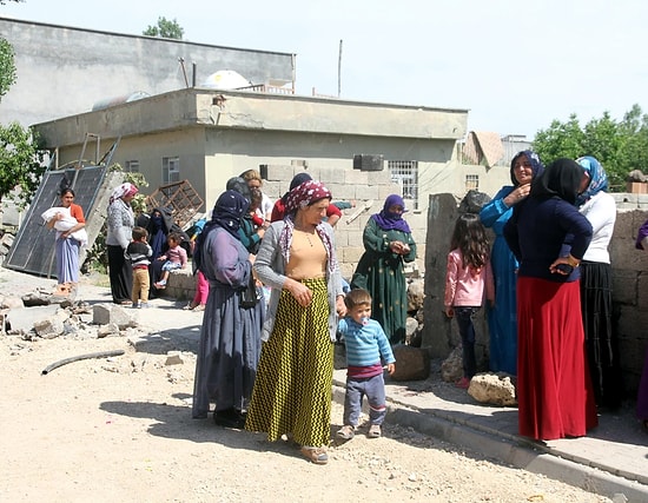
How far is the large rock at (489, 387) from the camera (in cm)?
603.9
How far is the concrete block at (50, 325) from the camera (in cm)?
984.4
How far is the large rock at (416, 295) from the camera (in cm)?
934.4
